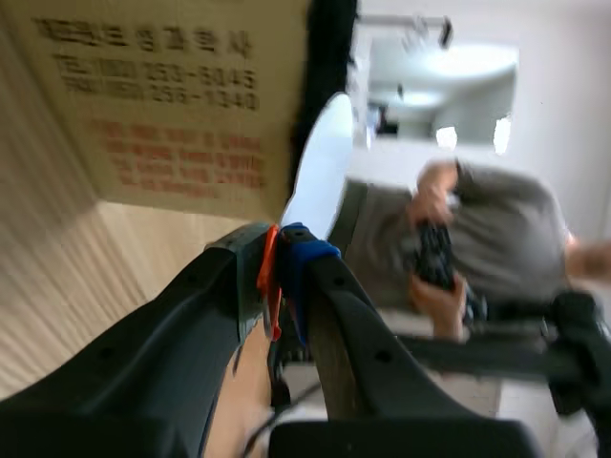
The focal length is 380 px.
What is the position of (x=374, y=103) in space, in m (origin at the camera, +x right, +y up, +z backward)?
(0.465, 0.904, -2.724)

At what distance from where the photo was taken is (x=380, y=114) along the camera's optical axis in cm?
272.6

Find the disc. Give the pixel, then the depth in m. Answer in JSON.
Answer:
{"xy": [325, 162], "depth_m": 0.151}

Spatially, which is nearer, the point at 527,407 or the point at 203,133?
the point at 203,133

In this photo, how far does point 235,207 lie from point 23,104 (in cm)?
8.6

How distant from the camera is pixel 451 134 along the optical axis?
2616 mm

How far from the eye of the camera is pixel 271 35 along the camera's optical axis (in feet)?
0.363

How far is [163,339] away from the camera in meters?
0.065

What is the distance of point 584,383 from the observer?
69.9 centimetres

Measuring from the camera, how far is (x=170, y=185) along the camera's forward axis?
16.6cm

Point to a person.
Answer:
(477, 248)

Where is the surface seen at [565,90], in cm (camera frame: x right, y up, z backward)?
(155.7, 83.8, -225.0)

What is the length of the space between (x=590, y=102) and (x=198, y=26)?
9.298 ft

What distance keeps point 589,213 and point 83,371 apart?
294.0cm

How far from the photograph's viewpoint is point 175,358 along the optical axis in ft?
0.218

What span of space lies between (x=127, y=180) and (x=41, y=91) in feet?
0.151

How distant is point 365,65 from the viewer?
2427 mm

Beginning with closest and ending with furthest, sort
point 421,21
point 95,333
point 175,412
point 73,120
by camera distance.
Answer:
point 175,412
point 73,120
point 95,333
point 421,21

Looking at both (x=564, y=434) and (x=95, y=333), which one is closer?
(x=95, y=333)
